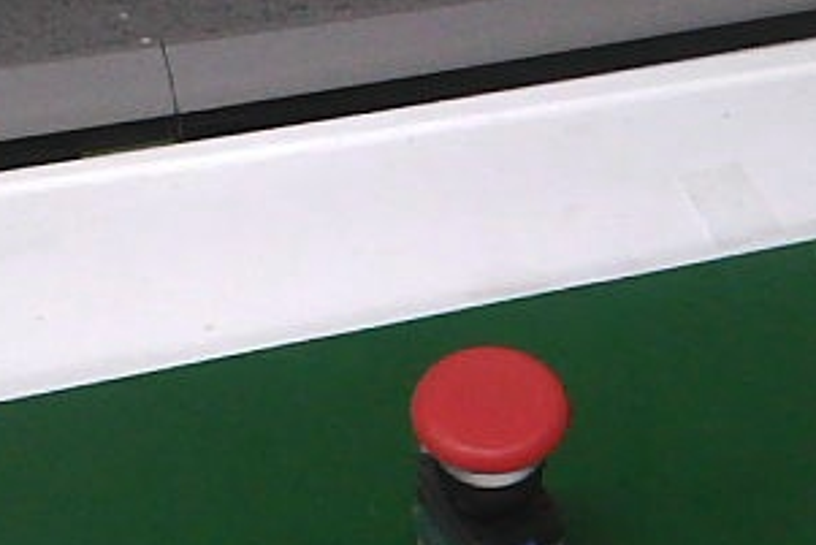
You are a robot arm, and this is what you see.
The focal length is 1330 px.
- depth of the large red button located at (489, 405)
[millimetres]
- 320 mm
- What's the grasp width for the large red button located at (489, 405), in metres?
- 0.038 m
